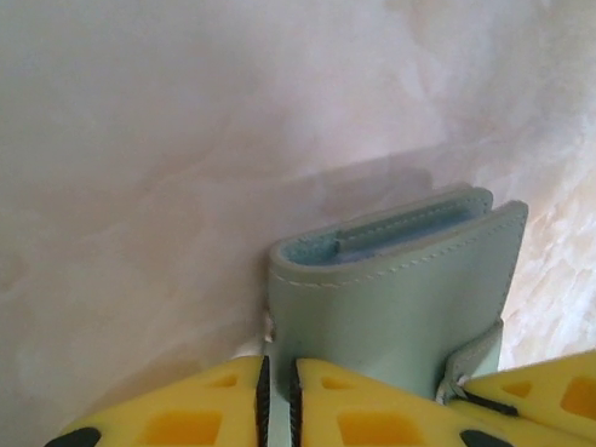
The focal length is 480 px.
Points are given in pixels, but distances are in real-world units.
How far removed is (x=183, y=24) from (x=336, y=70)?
32mm

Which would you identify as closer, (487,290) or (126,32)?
(126,32)

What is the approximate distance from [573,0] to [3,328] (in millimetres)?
159

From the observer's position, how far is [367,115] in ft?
0.325

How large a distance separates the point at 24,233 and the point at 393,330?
2.83 inches

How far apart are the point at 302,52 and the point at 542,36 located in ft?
0.278

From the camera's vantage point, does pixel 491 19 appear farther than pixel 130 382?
Yes

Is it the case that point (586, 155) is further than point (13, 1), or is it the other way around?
point (586, 155)

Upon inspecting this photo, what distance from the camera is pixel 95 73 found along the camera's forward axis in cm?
6.3

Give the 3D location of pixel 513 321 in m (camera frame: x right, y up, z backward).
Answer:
(0.085, -0.039, -0.193)

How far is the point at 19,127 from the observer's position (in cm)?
5.9

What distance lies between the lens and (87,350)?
0.255 feet

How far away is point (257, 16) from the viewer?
75 mm

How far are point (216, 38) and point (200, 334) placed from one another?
0.178ft

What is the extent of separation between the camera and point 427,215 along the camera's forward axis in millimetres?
118

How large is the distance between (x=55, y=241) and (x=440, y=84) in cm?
8.8

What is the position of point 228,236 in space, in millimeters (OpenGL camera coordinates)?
(-13, -2, -88)

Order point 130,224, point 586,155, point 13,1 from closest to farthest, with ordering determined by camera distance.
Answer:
point 13,1
point 130,224
point 586,155

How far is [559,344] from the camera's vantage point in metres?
0.243

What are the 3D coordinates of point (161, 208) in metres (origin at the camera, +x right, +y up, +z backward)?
(-0.022, 0.002, -0.077)

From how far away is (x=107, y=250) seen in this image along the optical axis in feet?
0.241

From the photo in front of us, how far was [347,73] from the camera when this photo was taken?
0.091 metres

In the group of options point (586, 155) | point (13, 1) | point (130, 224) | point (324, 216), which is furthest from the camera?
point (586, 155)
